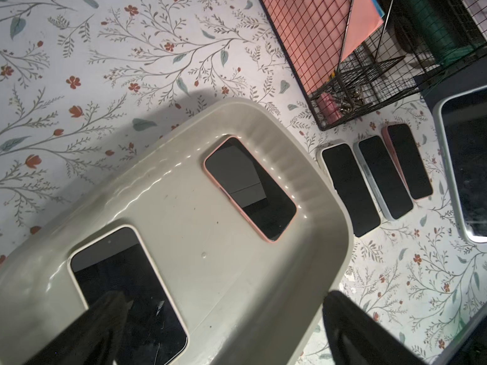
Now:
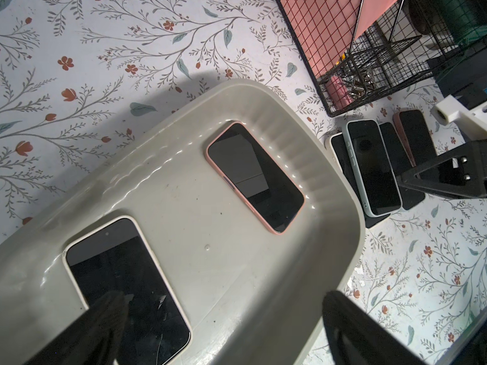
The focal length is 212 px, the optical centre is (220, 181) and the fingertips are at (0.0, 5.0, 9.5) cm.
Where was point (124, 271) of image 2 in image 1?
[125, 277]
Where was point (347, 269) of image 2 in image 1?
[337, 275]
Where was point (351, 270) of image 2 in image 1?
[340, 276]
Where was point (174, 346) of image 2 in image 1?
[171, 351]
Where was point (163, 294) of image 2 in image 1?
[162, 300]
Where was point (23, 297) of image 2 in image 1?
[29, 302]
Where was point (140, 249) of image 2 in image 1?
[140, 256]
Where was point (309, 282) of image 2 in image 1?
[301, 288]
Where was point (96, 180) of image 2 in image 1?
[100, 192]
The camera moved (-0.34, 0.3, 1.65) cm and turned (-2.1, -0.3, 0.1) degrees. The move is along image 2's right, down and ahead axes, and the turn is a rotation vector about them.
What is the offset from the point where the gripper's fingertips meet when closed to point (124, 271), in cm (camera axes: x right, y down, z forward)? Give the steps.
In image 1: (125, 277)
Lens distortion: small
With the camera's turn undone = (125, 277) rotated by (2.1, 0.3, -0.1) degrees = (128, 268)
Shift in x = 128 − 124 = 4 px, too small to triangulate
Depth ≈ 22.2 cm
Right of the camera ≈ -10.0 cm
Down from the camera ≈ 8.8 cm
Offset = (right, down, depth) − fingertips = (-10.0, 8.8, 22.2) − (0.0, 5.0, 9.5) = (-10.0, 3.8, 12.7) cm
Between the fingers? no
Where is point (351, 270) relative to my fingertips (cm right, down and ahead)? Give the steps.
In image 1: (340, 276)
Lens distortion: small
With the camera's turn undone = (340, 276) rotated by (2.1, 0.3, -0.1) degrees = (340, 267)
Shift in x = 340 − 351 = -11 px
Pixels from centre = 340 − 220 = 120 px
Depth = (focal length × move right − pixels from centre × move ahead) / shift = (212 × (-0.34) − 120 × 1.65) / (-11) = (-72.08 − 198) / (-11) = -270.08 / (-11) = 24.6 cm
Right of the camera ≈ 15.2 cm
Down from the camera ≈ 9.6 cm
Offset = (right, down, depth) − fingertips = (15.2, 9.6, 24.6) − (0.0, 5.0, 9.5) = (15.2, 4.6, 15.1) cm
Between the fingers? no
